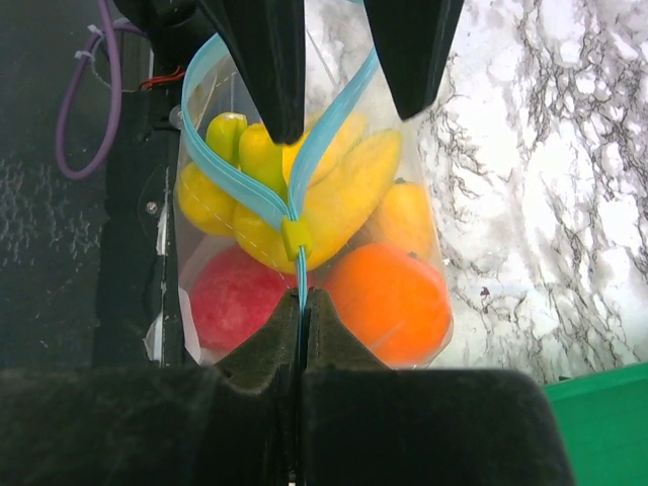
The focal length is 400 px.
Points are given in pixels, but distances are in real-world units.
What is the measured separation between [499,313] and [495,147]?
17.3cm

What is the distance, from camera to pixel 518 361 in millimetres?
358

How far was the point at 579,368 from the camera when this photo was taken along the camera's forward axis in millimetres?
358

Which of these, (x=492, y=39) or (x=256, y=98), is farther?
(x=492, y=39)

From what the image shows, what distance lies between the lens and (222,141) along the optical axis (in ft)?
0.470

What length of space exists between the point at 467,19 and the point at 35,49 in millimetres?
488

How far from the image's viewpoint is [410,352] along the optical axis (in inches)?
7.75

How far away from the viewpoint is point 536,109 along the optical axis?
426 mm

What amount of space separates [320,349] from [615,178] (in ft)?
1.468

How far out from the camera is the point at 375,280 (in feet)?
0.644

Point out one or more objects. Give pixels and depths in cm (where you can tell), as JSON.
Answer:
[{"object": "zip-top bag", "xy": [414, 172]}, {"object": "yellow slider", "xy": [295, 240], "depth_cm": 13.2}, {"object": "zipper", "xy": [238, 175], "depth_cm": 14.0}]

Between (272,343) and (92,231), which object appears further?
(92,231)

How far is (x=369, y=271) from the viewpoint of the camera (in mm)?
197

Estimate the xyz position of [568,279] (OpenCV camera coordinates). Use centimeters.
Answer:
(23.2, 3.3, 37.8)

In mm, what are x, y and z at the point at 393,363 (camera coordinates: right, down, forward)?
(32, 57, 193)

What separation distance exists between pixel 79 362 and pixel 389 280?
310 millimetres

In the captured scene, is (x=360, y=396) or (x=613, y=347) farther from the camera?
(x=613, y=347)

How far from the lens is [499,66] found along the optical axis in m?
0.439
